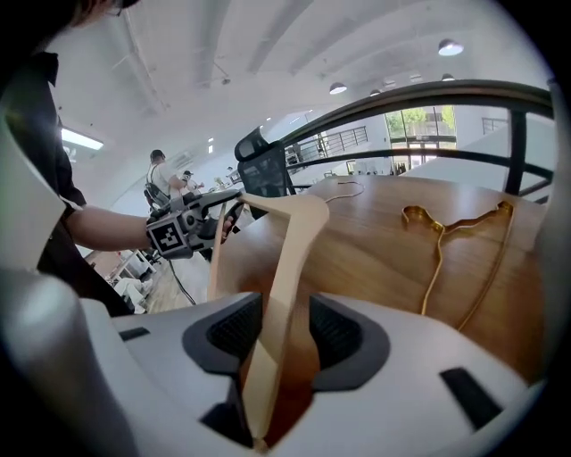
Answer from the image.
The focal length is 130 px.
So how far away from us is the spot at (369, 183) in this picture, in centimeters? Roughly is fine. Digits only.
39
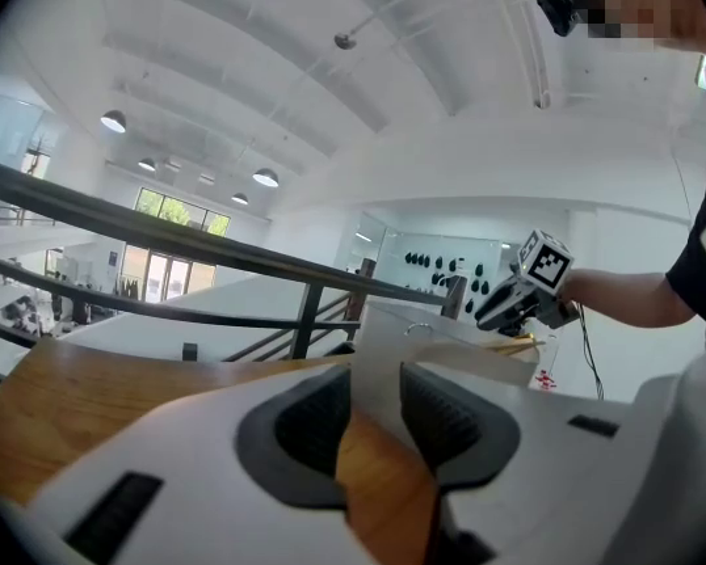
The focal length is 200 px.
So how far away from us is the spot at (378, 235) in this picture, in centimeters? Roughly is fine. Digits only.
469
